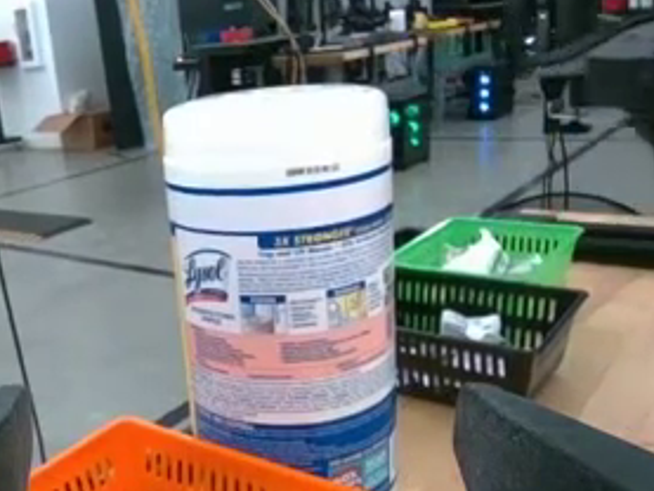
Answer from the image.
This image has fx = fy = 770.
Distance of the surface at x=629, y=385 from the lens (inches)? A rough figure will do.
21 in
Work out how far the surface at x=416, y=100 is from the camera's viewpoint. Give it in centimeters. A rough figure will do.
502 cm
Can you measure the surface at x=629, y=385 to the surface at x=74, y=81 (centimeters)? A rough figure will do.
617 cm
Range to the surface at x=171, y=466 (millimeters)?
368 mm
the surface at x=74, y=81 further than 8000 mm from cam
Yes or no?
No
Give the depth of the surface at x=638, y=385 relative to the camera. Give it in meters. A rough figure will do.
0.53 m
